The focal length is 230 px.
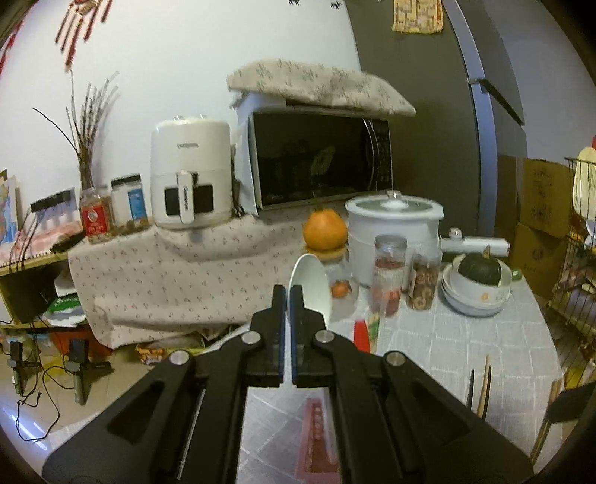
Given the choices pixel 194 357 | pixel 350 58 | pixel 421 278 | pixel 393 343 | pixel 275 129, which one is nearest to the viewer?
pixel 194 357

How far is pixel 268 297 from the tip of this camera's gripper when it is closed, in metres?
0.501

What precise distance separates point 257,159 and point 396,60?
759 mm

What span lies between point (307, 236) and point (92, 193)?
1.837 feet

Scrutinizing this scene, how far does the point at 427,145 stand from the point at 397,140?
0.152 metres

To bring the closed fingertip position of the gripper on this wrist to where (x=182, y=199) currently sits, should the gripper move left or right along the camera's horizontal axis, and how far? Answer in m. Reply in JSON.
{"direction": "left", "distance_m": 0.235}

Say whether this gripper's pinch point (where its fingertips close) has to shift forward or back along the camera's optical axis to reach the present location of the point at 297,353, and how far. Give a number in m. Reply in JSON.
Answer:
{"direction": "back", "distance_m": 0.055}

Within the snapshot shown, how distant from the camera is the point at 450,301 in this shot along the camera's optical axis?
355mm

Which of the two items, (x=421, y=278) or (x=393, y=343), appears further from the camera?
(x=421, y=278)

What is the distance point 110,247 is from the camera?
0.458 meters

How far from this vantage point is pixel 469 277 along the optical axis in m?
0.318

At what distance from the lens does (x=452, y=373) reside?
0.220 m

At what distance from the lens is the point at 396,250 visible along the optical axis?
35.1 cm

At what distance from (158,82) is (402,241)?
3.016 ft

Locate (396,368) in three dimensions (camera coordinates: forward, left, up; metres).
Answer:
(0.059, -0.035, -0.043)

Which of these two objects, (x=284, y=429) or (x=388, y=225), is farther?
(x=388, y=225)

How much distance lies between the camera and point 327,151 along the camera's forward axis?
22.42 inches

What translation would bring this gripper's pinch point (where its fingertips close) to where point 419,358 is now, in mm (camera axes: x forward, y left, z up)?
(138, -200, -152)

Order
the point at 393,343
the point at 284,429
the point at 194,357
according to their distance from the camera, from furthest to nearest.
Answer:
the point at 393,343, the point at 284,429, the point at 194,357

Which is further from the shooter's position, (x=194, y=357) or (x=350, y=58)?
(x=350, y=58)

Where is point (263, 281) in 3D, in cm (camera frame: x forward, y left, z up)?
(62.0, 6.7, -12.7)

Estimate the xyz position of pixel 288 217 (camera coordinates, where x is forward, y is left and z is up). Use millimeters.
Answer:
(616, -2, 48)

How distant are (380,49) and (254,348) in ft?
3.765

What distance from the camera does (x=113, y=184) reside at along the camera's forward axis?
18.42 inches

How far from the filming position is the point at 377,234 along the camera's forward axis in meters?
0.419

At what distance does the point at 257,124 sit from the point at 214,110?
1.177ft

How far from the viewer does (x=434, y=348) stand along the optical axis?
0.911 ft
